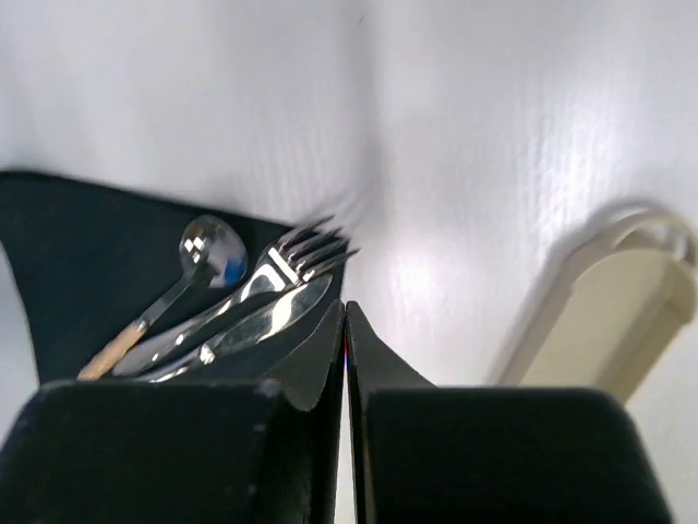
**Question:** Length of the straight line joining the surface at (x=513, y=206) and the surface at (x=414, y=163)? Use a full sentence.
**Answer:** The segment joining the surface at (x=513, y=206) and the surface at (x=414, y=163) has a length of 1.8 inches.

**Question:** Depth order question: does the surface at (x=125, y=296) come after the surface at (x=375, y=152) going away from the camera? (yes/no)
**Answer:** Yes

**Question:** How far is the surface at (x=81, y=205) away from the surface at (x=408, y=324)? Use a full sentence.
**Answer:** The distance of the surface at (x=81, y=205) from the surface at (x=408, y=324) is about 7.4 inches.

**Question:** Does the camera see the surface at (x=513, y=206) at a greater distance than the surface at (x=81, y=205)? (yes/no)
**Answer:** No

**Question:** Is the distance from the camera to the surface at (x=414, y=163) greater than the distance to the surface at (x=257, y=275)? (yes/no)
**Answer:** No

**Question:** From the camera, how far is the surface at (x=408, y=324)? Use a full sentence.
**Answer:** The range from the camera to the surface at (x=408, y=324) is 8.6 inches.

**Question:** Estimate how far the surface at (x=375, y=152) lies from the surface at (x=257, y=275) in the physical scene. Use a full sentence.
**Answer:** The straight-line distance between the surface at (x=257, y=275) and the surface at (x=375, y=152) is 3.5 inches.

